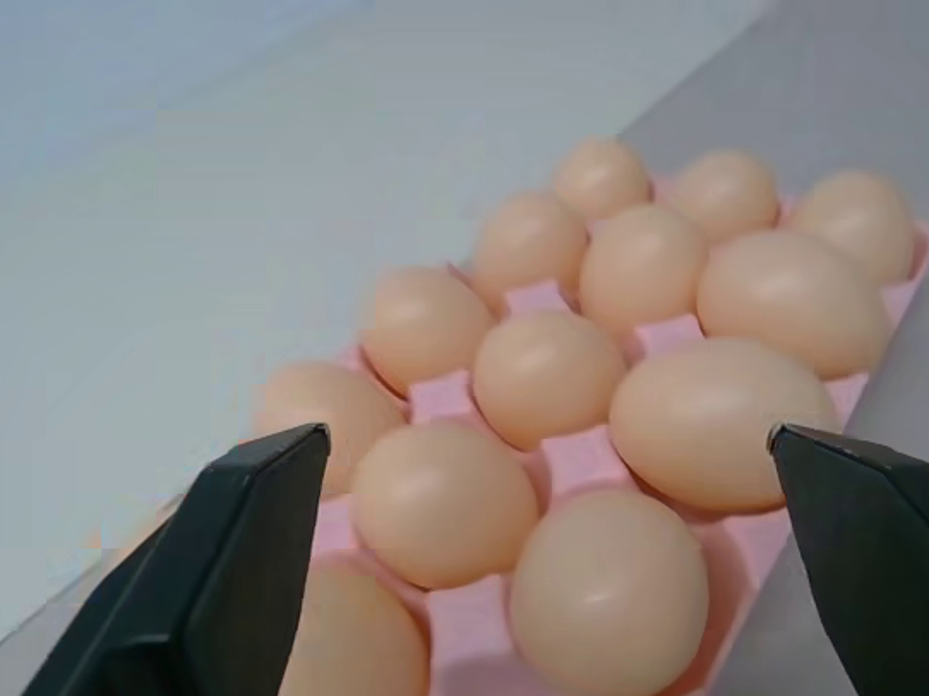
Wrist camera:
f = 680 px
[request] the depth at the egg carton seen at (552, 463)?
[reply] 16.1 cm
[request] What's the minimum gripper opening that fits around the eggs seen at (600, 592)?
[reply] 3.8 cm
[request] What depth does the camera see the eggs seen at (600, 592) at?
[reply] 12.6 cm
